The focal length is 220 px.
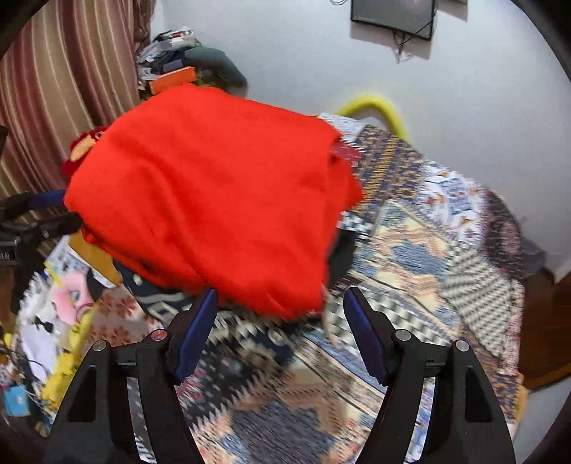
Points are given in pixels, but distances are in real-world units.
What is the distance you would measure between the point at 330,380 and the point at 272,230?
0.219 m

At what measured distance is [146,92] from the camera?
3.287 ft

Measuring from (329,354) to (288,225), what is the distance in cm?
20.7

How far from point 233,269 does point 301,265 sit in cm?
3.3

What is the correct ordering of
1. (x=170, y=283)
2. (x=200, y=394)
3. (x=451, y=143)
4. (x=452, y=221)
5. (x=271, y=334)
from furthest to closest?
(x=451, y=143) > (x=452, y=221) > (x=200, y=394) > (x=271, y=334) > (x=170, y=283)

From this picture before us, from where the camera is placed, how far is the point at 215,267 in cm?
10.1

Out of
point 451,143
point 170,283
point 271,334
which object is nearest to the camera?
point 170,283

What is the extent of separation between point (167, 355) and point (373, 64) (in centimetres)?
127.3

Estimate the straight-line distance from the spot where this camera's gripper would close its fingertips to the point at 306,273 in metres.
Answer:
0.033

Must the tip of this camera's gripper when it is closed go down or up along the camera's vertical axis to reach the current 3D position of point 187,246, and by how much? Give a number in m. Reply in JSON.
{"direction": "up", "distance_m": 0.031}

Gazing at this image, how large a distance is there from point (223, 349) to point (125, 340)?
0.485 ft

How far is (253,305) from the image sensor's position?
0.101m

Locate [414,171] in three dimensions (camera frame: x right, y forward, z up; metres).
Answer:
(0.320, 0.428, 0.153)

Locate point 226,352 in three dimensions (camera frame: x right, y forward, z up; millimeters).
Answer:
(-64, 240, -145)

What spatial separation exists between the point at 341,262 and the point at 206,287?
0.231 meters

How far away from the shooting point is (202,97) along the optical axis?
164 millimetres

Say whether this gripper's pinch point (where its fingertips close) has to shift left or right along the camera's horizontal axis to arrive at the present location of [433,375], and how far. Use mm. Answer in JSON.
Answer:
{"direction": "right", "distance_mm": 58}

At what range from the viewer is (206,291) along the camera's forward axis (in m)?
0.098

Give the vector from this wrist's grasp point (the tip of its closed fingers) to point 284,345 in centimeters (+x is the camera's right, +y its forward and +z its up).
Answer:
(0.4, 1.8, -4.3)

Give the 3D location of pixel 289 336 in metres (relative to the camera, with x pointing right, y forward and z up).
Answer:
(0.008, 0.149, -0.073)

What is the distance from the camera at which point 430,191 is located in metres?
0.389

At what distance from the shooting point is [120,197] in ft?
0.353

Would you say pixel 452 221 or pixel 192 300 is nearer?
pixel 192 300

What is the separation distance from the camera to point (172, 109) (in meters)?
0.151

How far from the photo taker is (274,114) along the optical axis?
0.165 m

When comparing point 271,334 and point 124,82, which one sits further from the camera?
point 124,82
